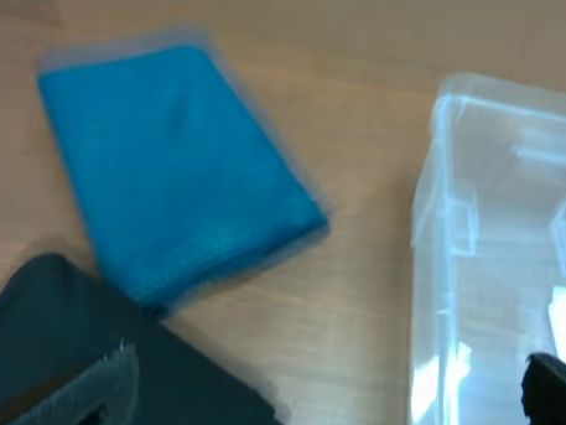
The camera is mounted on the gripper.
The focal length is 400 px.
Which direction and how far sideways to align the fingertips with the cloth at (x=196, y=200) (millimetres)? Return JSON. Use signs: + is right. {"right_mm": -122}
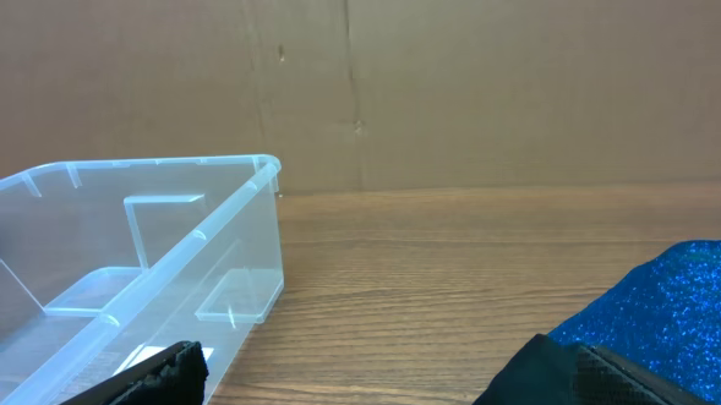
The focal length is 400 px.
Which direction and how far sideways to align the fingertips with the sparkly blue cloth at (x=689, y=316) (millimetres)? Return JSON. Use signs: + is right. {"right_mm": 211}
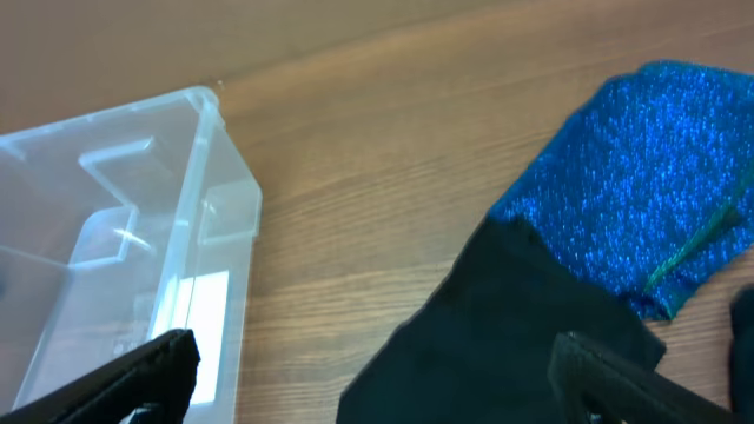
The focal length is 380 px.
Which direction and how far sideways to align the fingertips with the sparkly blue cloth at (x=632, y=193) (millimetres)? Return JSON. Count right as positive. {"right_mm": 207}
